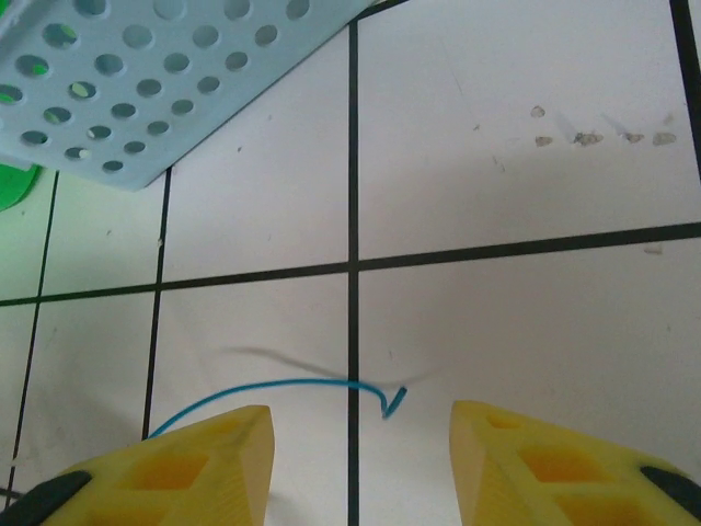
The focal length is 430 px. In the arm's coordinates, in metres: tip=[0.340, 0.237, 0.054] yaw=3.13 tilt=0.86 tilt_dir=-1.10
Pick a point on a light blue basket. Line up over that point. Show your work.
Light blue basket: pixel (115, 87)
Going straight down, the gripper lands at: (426, 414)
Gap right in the image: about -0.086 m
Gap up in the image: about 0.111 m
Image right, in the arm's axes = (cos(yaw), sin(yaw)) = (cos(3.13), sin(3.13)) = (-1.000, 0.012)
Image up, in the arm's axes = (-sin(yaw), cos(yaw)) = (-0.012, -1.000)
Move = gap right * image right + gap up * image up = -0.086 * (-1.000, 0.012) + 0.111 * (-0.012, -1.000) = (0.085, -0.112) m
New position = tip + move = (0.340, 0.237) + (0.085, -0.112) = (0.425, 0.125) m
Distance to move = sqrt(0.085^2 + (-0.112)^2) = 0.141 m
Lined up before the move (within 0.02 m)? 0.141 >= 0.02, so no
